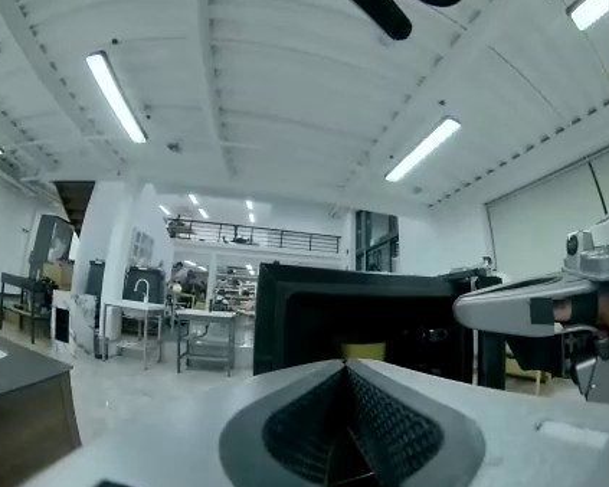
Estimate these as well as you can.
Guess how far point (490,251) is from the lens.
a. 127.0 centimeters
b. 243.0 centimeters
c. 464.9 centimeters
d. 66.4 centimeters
b
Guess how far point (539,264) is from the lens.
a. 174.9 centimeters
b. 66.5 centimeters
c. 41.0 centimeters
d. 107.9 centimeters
a
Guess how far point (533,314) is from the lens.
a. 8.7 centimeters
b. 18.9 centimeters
a
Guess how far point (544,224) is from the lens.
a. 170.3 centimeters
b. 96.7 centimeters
a
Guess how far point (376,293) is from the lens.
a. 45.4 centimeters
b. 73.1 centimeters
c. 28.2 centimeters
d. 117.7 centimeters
c
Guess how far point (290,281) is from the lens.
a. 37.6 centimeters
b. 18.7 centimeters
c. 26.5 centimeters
c
